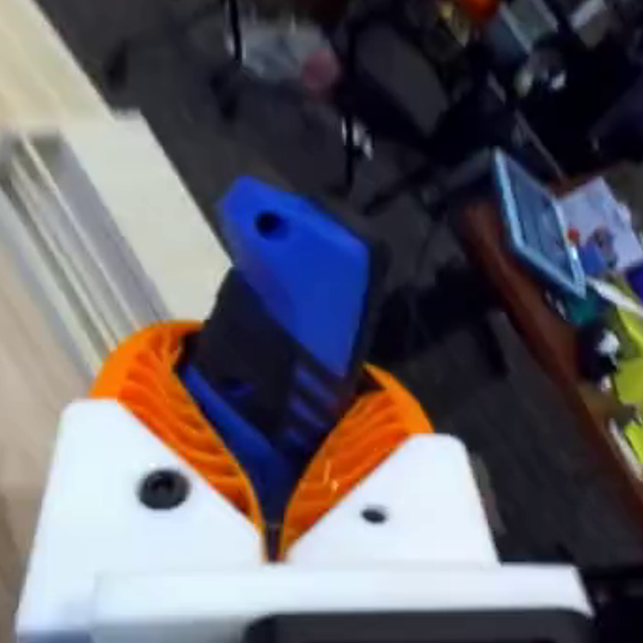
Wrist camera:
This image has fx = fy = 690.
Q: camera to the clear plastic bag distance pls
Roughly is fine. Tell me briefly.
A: Its depth is about 274 cm.
